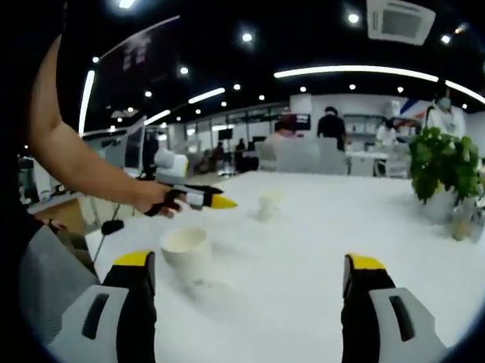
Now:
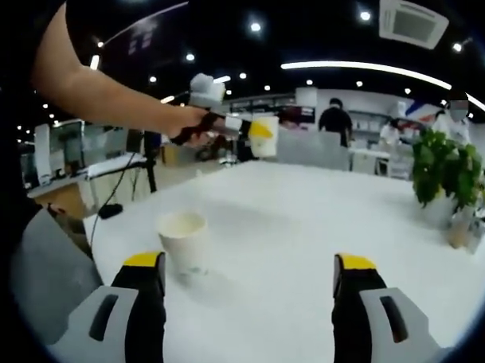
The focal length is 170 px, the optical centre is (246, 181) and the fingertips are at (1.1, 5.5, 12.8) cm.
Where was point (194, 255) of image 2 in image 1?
[198, 268]
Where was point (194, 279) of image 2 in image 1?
[198, 291]
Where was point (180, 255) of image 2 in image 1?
[184, 269]
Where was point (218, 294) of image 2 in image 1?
[223, 305]
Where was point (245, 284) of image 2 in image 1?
[250, 294]
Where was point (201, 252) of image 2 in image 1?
[205, 265]
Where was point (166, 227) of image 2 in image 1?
[169, 242]
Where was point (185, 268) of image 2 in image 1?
[189, 281]
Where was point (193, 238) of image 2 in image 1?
[196, 251]
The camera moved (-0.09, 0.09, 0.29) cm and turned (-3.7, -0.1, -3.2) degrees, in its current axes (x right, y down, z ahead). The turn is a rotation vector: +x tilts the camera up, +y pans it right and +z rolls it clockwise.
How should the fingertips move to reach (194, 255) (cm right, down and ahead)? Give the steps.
Same point in image 1: (198, 268)
Lens distortion: too large to triangulate
Depth by eye ~ 20.2 cm
Right of the camera ~ -7.0 cm
Down from the camera ~ 9.8 cm
Offset = (right, down, depth) - fingertips = (-7.0, 9.8, 20.2) - (1.1, 5.5, 12.8) = (-8.1, 4.3, 7.4) cm
Between the fingers? no
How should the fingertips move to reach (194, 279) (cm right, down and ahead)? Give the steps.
Same point in image 1: (198, 291)
Lens distortion: too large to triangulate
Depth by eye ~ 24.1 cm
Right of the camera ~ -8.8 cm
Down from the camera ~ 16.7 cm
Offset = (right, down, depth) - fingertips = (-8.8, 16.7, 24.1) - (1.1, 5.5, 12.8) = (-9.9, 11.2, 11.3) cm
Between the fingers? no
